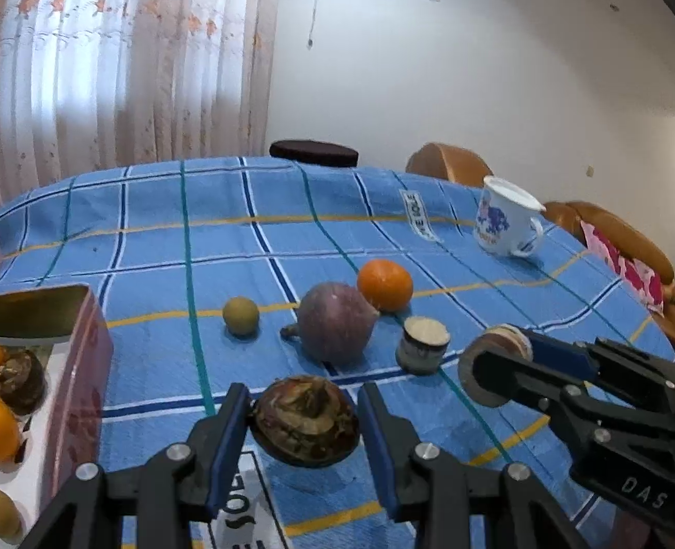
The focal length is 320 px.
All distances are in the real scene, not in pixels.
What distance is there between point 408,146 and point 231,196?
7.556ft

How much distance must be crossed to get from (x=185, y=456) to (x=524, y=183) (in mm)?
2906

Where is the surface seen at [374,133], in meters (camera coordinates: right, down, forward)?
(0.316, -1.124, 2.333)

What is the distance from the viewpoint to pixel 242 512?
10.5 centimetres

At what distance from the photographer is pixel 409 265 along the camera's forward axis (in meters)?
0.33

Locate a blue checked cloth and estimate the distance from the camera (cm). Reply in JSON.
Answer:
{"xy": [157, 248], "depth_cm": 28.2}

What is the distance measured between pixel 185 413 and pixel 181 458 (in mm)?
93

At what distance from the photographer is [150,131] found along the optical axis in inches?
42.53

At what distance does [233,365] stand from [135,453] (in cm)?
8.1

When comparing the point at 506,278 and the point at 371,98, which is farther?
the point at 371,98

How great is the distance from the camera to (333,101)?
2240mm

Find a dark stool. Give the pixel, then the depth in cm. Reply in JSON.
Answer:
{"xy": [312, 153], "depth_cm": 193.8}

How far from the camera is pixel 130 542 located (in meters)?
0.07

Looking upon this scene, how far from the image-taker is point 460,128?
220.6cm

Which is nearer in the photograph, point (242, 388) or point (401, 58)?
point (242, 388)

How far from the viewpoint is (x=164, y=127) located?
118.7 centimetres

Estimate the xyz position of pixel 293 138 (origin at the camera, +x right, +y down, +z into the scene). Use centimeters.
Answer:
(-33.2, -111.6, 239.6)

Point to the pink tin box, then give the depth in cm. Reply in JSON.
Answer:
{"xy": [82, 372], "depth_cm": 11.5}

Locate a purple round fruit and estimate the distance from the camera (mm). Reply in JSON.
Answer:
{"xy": [336, 323], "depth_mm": 177}

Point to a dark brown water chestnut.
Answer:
[307,426]

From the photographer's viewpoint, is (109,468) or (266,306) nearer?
(109,468)

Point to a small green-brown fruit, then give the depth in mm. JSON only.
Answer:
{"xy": [240, 315], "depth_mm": 199}

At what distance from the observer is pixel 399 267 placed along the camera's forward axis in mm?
259
